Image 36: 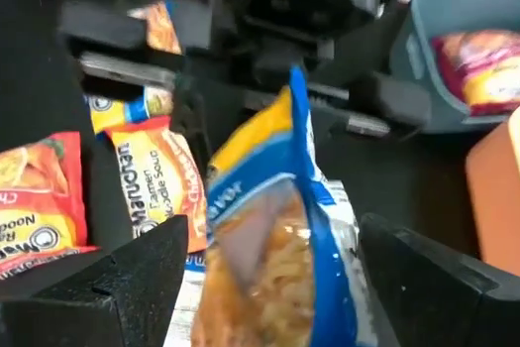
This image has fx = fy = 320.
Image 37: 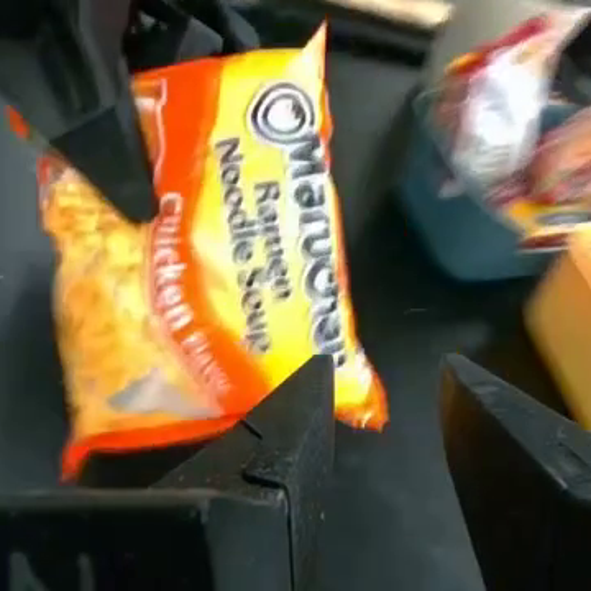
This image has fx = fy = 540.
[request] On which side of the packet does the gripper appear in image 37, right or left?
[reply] Right
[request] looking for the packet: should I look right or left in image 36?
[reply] Left
